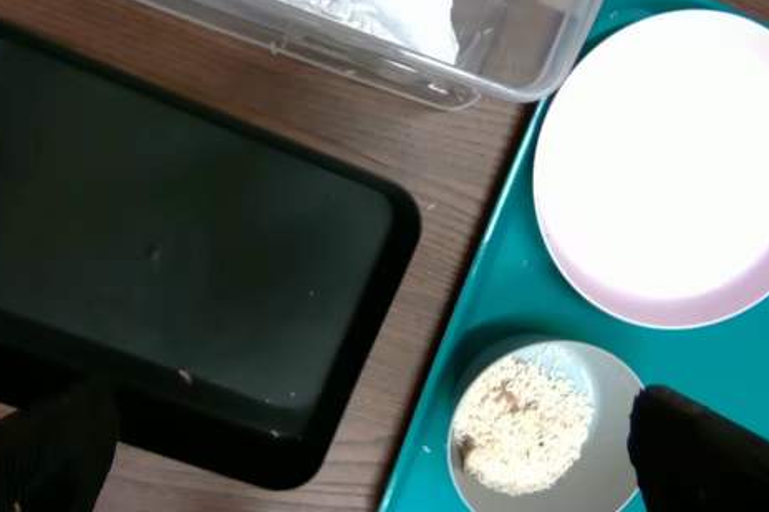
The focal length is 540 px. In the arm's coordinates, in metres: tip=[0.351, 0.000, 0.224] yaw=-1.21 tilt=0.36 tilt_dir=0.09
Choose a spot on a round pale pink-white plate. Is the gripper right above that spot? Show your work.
Round pale pink-white plate: pixel (685, 164)
Where the gripper would land: (337, 229)
Offset right in the picture ≈ 0.213 m
Offset up in the picture ≈ 0.040 m
Picture right, in the arm's axes = (cos(yaw), sin(yaw)) = (cos(-1.21), sin(-1.21)) = (0.353, -0.936)
Picture up, in the arm's axes = (-sin(yaw), cos(yaw)) = (0.936, 0.353)
Move = offset right × picture right + offset up × picture up = 0.213 × (0.353, -0.936) + 0.040 × (0.936, 0.353) = (0.113, -0.185) m
Target = tip + move = (0.351, 0.000) + (0.113, -0.185) = (0.464, -0.185) m
Length of the move = √(0.113² + (-0.185)²) = 0.217 m
Lined up (within 0.02 m)? 0.217 ≥ 0.02, so no
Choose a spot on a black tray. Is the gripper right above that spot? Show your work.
Black tray: pixel (100, 236)
Where the gripper would land: (337, 229)
Offset right in the picture ≈ -0.137 m
Offset up in the picture ≈ -0.004 m
Picture right, in the arm's axes = (cos(yaw), sin(yaw)) = (cos(-1.21), sin(-1.21)) = (0.353, -0.936)
Picture up, in the arm's axes = (-sin(yaw), cos(yaw)) = (0.936, 0.353)
Move = offset right × picture right + offset up × picture up = -0.137 × (0.353, -0.936) + (-0.004) × (0.936, 0.353) = (-0.052, 0.127) m
Target = tip + move = (0.351, 0.000) + (-0.052, 0.127) = (0.299, 0.127) m
Length of the move = √((-0.052)² + 0.127²) = 0.137 m
Lined up (within 0.02 m)? 0.137 ≥ 0.02, so no
